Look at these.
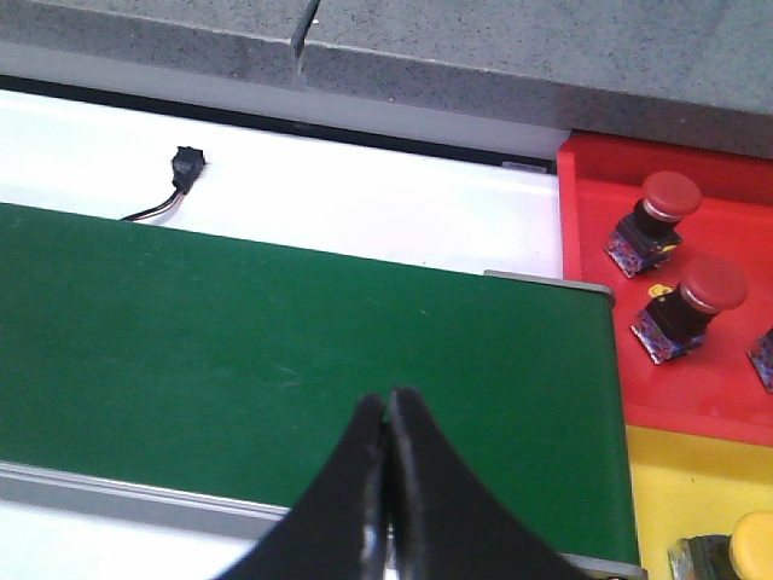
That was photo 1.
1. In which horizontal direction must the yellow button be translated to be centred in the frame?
Left
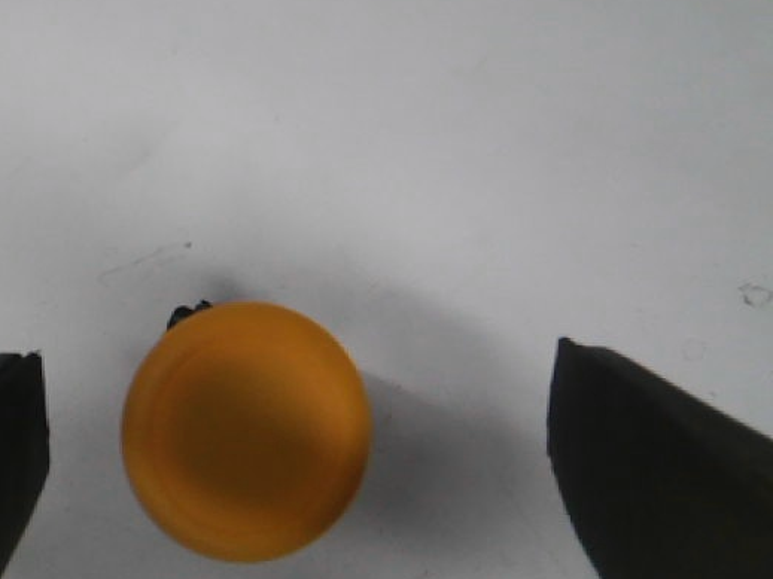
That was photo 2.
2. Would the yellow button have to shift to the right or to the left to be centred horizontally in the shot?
Right
